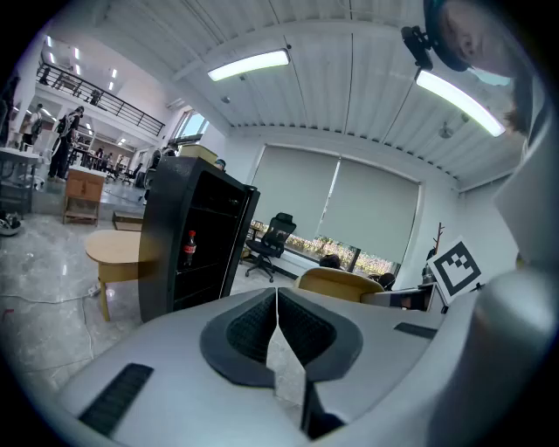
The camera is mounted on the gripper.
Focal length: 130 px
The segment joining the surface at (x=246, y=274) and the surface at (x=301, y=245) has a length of 1.08 metres.
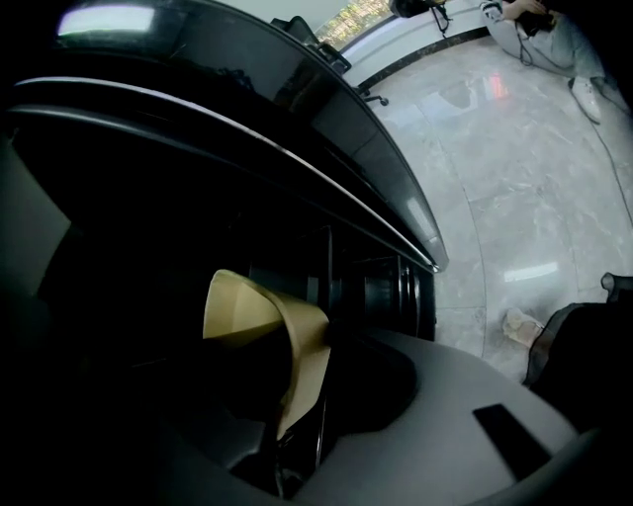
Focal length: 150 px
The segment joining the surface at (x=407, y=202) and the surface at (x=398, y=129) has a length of 0.96 metres.
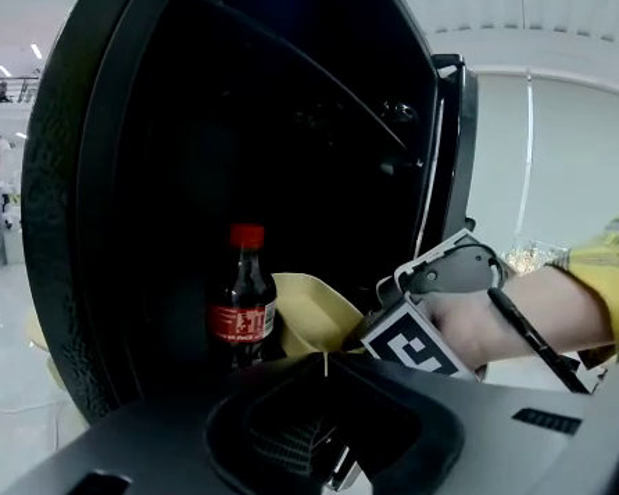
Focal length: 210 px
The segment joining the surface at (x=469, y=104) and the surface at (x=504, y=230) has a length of 1.73 metres.
